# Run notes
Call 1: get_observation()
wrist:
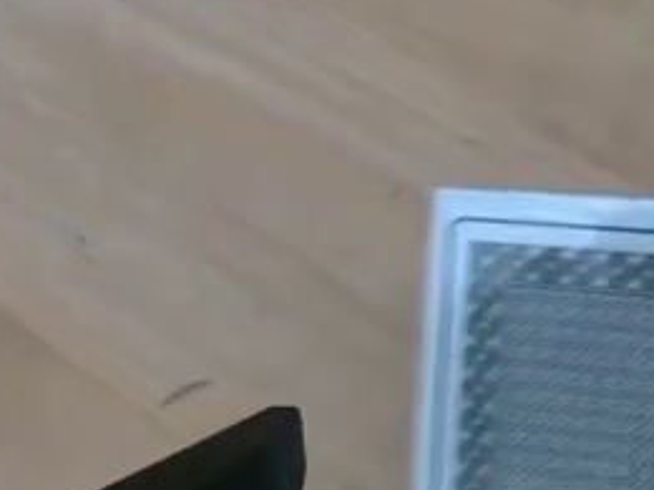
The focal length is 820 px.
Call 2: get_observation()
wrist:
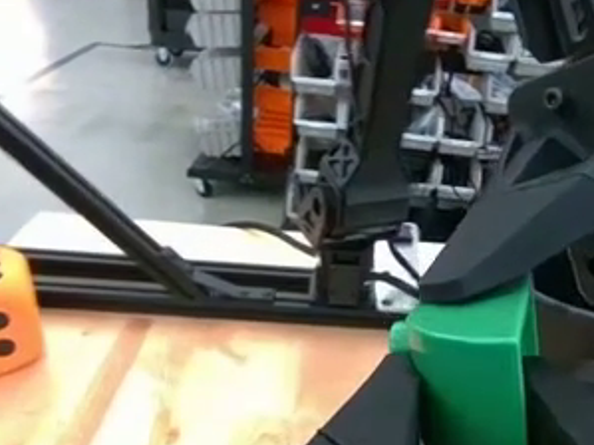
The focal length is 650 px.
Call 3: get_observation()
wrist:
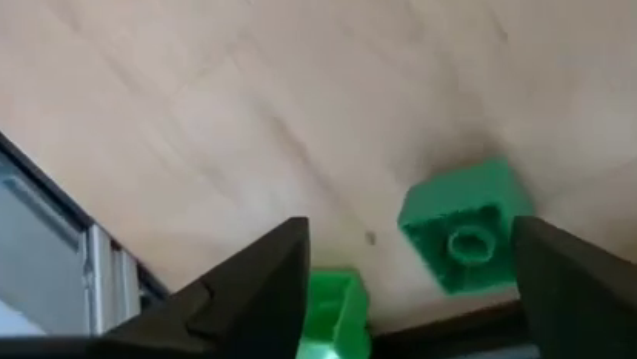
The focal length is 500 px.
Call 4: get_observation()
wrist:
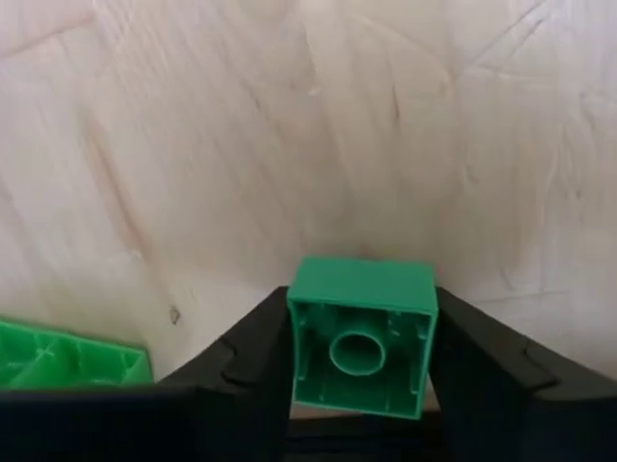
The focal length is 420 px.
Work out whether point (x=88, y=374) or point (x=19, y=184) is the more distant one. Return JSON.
{"estimate": "point (x=88, y=374)"}

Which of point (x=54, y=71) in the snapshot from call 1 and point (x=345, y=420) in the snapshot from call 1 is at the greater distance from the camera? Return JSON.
{"estimate": "point (x=54, y=71) in the snapshot from call 1"}

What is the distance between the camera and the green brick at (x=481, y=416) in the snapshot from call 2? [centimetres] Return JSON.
{"estimate_cm": 8.6}

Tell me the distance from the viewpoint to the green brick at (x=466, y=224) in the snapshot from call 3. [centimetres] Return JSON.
{"estimate_cm": 13.5}

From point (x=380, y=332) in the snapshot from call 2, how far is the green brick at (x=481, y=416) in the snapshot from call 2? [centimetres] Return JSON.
{"estimate_cm": 52.9}

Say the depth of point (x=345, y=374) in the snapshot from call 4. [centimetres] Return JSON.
{"estimate_cm": 9.1}

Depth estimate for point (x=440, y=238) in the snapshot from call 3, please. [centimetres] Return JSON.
{"estimate_cm": 14.5}

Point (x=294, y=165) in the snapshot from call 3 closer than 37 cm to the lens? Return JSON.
{"estimate": true}

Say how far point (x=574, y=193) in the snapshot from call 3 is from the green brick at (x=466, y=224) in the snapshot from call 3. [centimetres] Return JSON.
{"estimate_cm": 3.5}

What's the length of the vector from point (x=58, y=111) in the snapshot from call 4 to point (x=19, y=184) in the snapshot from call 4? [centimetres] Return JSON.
{"estimate_cm": 2.2}

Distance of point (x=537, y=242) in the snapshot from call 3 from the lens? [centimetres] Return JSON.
{"estimate_cm": 8.9}

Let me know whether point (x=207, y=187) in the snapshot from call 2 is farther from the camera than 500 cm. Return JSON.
{"estimate": false}

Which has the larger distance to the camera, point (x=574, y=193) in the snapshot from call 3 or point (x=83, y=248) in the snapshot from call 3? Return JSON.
{"estimate": "point (x=83, y=248) in the snapshot from call 3"}

